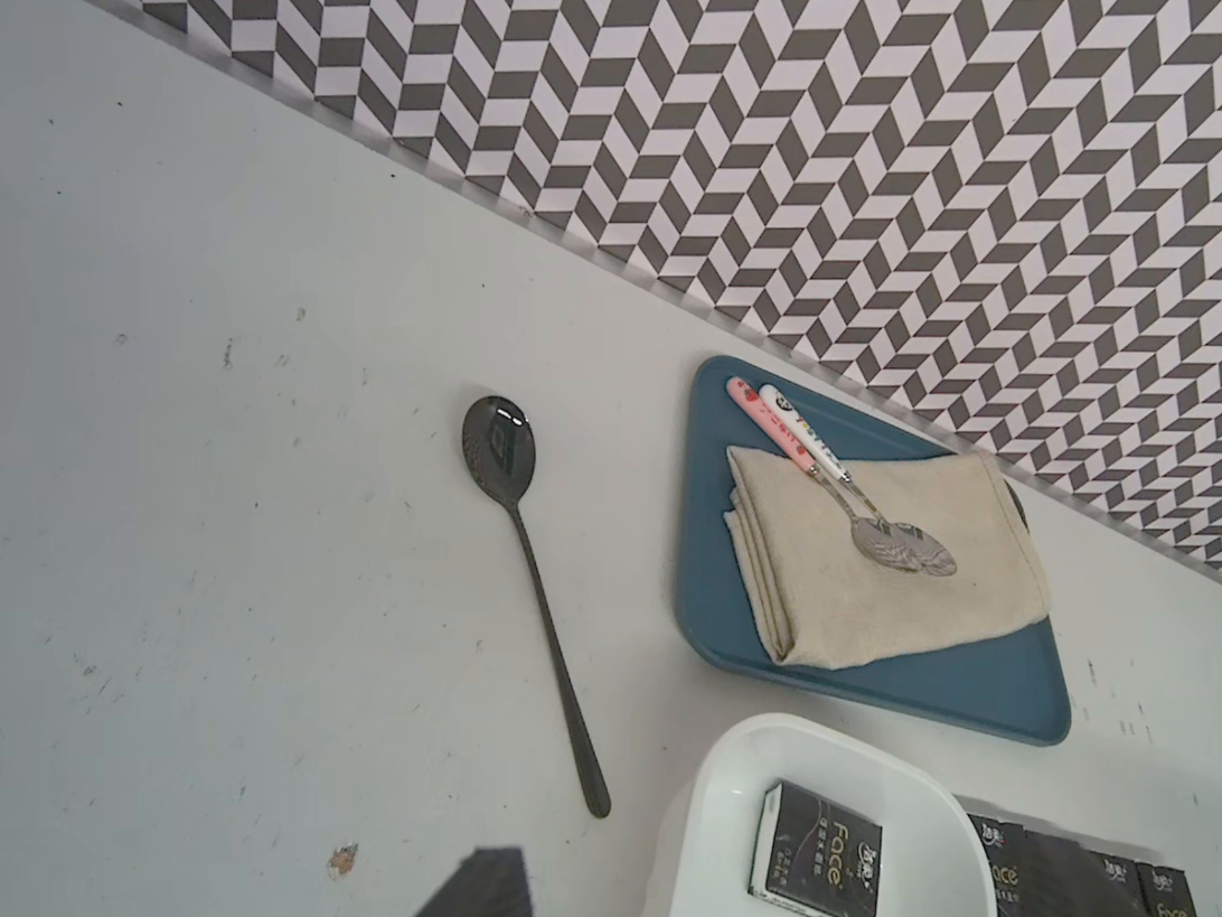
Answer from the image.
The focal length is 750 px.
### Planning a pinch grasp: is the small black tissue packet at (821, 848) narrower than the 100 mm finger gap? (yes/no)
yes

### Which has more distance from the camera: the blue tray or the black spoon?
the blue tray

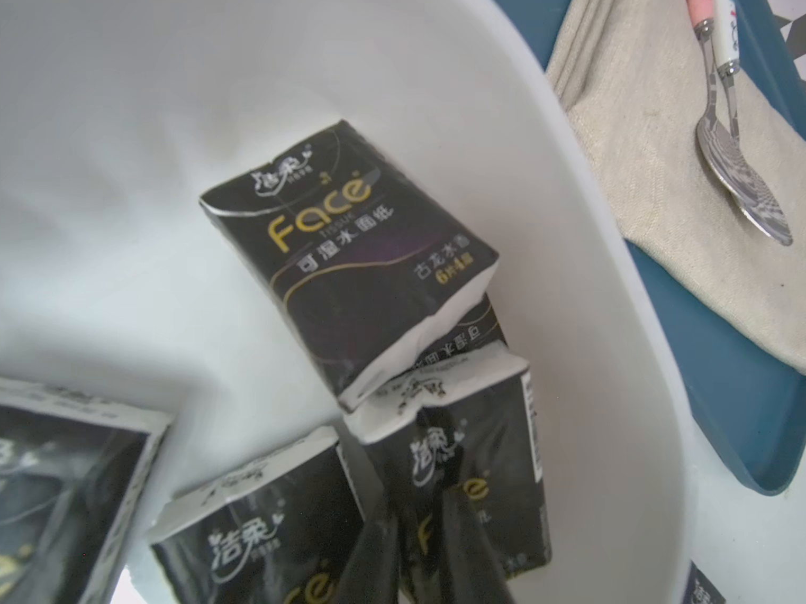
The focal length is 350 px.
### Which has more distance from the camera: the small black tissue packet at (375, 272) or the blue tray?
the blue tray

